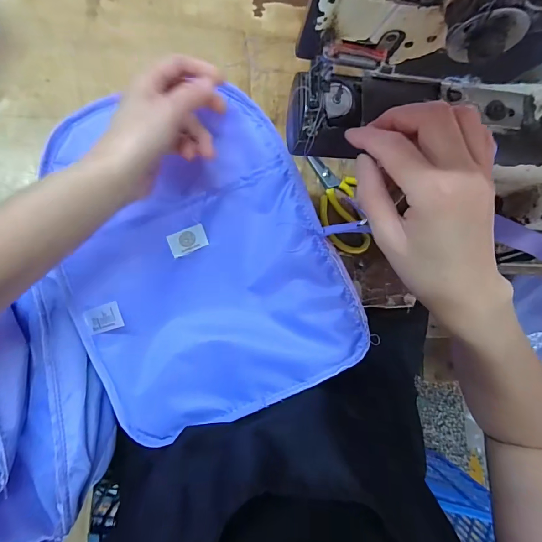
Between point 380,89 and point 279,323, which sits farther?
point 279,323

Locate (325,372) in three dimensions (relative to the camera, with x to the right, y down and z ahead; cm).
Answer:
(6.1, 11.3, 39.7)

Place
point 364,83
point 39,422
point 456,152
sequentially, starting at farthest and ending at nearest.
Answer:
point 39,422, point 364,83, point 456,152

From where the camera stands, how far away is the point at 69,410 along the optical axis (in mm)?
359

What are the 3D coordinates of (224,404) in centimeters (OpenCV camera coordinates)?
(-5.2, 14.8, 39.3)

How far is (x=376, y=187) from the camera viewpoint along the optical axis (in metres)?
0.24

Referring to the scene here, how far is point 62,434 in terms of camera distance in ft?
1.15

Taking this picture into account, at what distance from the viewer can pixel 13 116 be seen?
43.9cm

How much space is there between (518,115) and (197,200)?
0.30 metres

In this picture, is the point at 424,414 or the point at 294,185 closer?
the point at 294,185

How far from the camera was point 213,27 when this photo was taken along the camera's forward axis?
1.641ft

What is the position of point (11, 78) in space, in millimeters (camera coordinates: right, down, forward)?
(-323, -240, 444)

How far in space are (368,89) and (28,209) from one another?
26.5 cm

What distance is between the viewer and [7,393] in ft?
1.06

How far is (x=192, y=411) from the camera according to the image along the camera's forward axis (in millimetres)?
389

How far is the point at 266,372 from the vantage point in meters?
0.40

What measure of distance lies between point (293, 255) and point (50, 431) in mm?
299

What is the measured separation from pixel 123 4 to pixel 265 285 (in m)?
0.43

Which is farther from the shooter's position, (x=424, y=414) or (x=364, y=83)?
(x=424, y=414)

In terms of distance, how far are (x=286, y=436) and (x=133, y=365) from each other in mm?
173

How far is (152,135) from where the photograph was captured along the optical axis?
0.27 meters

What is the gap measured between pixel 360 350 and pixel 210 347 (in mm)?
165

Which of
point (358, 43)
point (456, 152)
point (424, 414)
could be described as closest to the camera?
point (358, 43)
